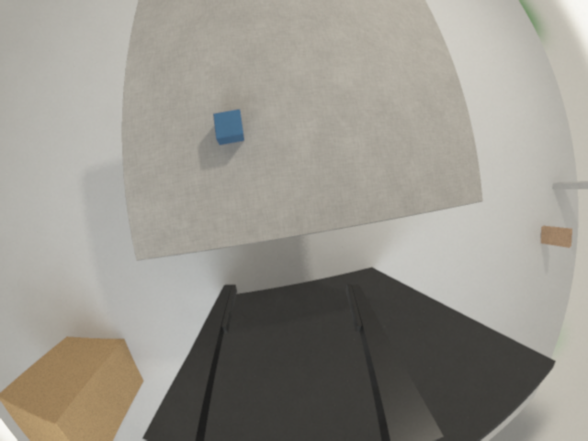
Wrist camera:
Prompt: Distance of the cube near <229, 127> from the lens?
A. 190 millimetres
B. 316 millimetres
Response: B

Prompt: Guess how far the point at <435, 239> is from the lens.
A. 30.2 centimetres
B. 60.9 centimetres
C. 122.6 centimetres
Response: C

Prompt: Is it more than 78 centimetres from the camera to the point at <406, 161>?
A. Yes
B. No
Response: B

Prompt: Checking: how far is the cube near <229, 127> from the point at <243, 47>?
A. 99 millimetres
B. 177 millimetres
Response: B

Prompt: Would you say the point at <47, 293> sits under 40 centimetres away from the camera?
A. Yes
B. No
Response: B

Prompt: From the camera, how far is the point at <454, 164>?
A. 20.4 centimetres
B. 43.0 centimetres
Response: B

